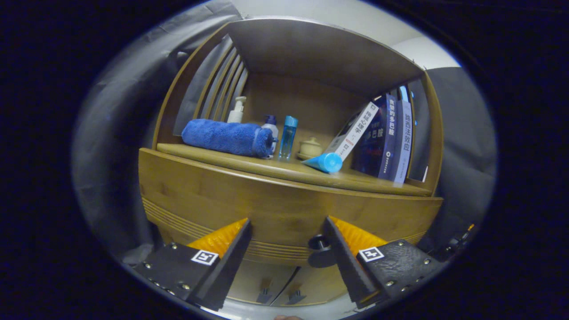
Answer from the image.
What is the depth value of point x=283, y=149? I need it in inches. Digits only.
17.0
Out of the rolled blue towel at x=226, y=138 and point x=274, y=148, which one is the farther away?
point x=274, y=148
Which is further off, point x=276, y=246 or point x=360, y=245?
point x=276, y=246
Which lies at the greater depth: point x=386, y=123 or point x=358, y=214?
point x=386, y=123
